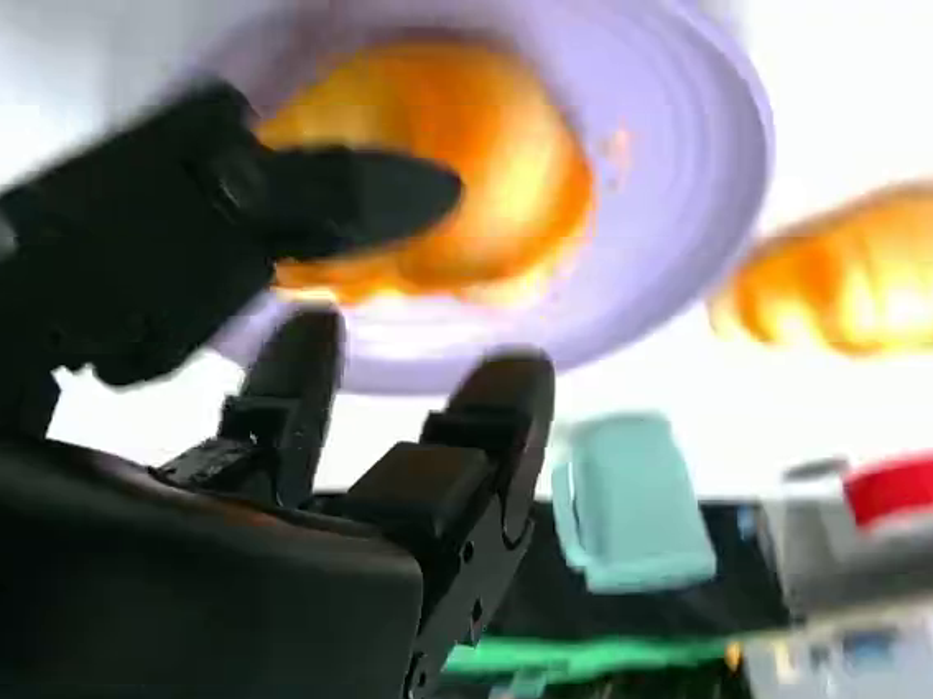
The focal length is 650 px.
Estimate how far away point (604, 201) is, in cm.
21.1
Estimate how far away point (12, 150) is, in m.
0.175
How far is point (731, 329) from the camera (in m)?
0.290
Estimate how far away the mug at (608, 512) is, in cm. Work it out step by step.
True size: about 8.4 cm
Edge pixels: (557, 530), (691, 486)
Apparent size = sqrt((691 - 557)^2 + (530 - 486)^2) = 141 px
Depth = focal length * true size / apparent size = 650 * 8.4 / 141 = 38.7 cm
